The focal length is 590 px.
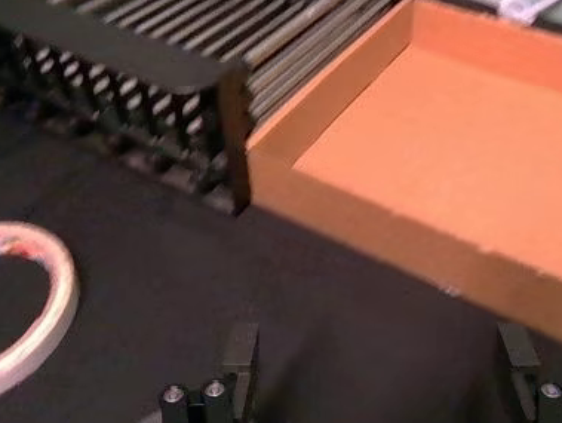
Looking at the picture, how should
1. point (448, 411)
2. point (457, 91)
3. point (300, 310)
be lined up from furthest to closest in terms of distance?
point (457, 91) → point (300, 310) → point (448, 411)

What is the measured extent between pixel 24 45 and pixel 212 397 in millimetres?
262

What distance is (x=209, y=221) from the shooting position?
0.313 meters

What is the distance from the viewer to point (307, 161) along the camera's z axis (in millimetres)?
346

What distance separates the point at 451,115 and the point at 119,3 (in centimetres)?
27.2

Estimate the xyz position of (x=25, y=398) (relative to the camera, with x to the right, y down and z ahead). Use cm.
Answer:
(-10.0, 7.4, 25.2)

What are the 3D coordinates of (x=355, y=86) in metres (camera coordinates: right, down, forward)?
(0.049, -0.082, 0.378)

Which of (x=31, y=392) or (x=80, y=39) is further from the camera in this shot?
(x=80, y=39)

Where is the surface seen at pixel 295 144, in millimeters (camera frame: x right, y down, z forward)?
(9, -39, 338)

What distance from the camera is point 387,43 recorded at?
0.397 metres

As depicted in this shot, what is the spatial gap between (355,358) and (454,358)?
0.139ft

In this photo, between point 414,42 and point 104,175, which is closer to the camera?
point 104,175

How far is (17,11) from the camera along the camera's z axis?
12.20 inches

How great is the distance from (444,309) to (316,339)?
0.197 ft

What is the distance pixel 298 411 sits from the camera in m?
0.238

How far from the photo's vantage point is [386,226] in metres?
0.269

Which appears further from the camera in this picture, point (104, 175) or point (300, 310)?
point (104, 175)

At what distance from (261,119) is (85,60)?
9.2cm

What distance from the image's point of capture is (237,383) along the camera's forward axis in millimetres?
164

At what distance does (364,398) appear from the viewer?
0.239 m

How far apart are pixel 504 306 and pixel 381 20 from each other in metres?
0.217

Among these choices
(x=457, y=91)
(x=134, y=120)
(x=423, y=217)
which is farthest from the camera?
(x=457, y=91)

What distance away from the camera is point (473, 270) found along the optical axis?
253mm
